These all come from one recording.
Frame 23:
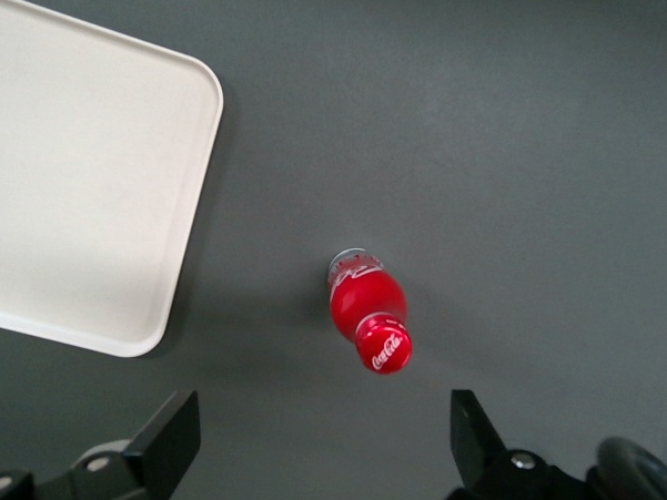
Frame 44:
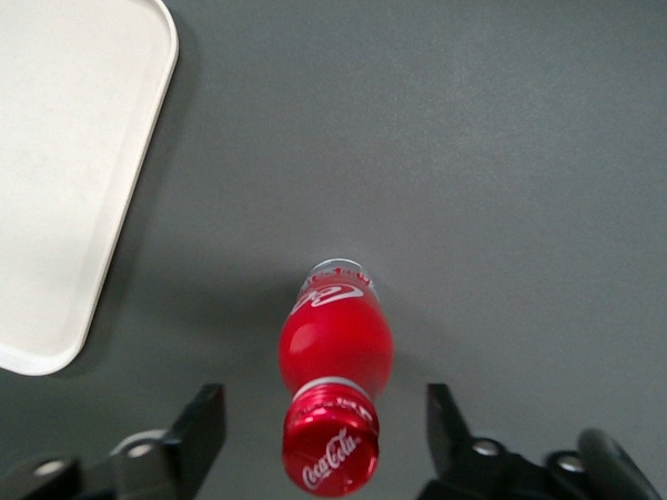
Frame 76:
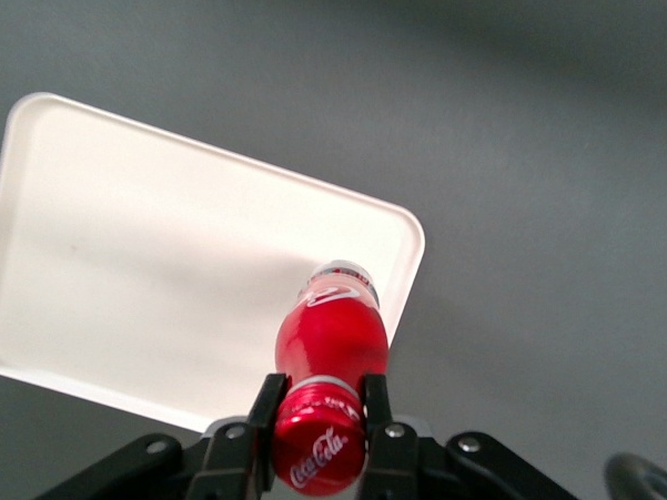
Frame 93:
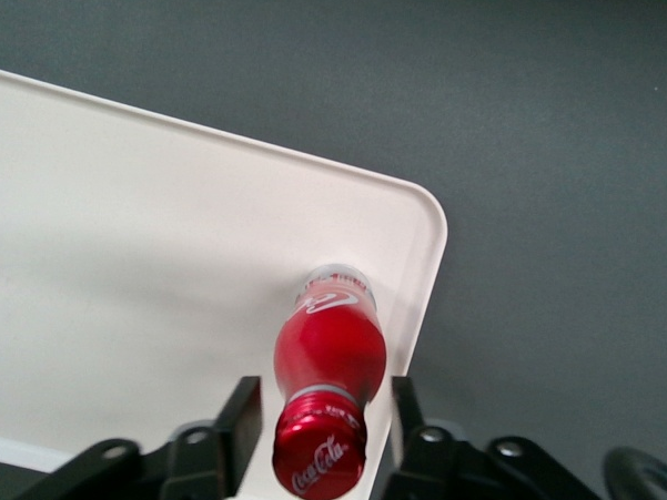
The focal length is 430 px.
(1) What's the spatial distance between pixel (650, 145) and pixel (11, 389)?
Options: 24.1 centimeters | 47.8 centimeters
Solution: 47.8 centimeters
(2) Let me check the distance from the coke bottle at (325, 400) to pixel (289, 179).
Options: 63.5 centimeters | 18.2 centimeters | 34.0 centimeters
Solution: 18.2 centimeters
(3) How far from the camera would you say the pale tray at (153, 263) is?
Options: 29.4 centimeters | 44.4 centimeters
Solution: 29.4 centimeters
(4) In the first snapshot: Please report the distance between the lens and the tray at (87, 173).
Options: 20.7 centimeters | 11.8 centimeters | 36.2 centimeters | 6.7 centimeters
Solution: 36.2 centimeters
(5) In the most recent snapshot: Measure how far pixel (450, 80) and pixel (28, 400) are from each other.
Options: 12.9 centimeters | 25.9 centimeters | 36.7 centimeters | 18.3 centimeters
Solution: 36.7 centimeters
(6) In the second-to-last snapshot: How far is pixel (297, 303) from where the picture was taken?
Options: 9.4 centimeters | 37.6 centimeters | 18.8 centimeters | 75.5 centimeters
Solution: 18.8 centimeters
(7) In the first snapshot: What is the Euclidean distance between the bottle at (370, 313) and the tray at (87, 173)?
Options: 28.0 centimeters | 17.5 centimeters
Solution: 28.0 centimeters
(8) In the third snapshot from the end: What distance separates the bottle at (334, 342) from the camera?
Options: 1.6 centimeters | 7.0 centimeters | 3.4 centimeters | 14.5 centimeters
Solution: 14.5 centimeters
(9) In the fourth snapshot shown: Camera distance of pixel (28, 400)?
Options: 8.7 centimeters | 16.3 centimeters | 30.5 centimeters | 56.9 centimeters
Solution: 30.5 centimeters
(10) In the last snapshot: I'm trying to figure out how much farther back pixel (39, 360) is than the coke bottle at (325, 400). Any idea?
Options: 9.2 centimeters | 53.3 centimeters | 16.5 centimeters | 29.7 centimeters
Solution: 16.5 centimeters
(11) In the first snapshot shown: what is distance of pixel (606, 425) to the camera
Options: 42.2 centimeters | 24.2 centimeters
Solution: 42.2 centimeters
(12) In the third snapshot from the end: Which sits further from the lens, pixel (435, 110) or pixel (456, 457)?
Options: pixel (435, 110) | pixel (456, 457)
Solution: pixel (435, 110)
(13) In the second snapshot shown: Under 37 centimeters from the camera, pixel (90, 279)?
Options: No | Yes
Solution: Yes
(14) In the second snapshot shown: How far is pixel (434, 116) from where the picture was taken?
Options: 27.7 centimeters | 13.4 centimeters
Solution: 27.7 centimeters
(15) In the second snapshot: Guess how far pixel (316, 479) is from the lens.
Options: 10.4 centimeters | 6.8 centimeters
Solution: 10.4 centimeters
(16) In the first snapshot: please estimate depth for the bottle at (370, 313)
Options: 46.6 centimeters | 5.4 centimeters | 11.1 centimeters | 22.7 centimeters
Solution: 22.7 centimeters
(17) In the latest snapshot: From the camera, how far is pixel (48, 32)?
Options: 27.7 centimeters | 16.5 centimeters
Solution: 27.7 centimeters
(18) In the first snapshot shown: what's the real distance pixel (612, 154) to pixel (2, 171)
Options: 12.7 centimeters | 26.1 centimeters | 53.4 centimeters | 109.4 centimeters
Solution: 53.4 centimeters
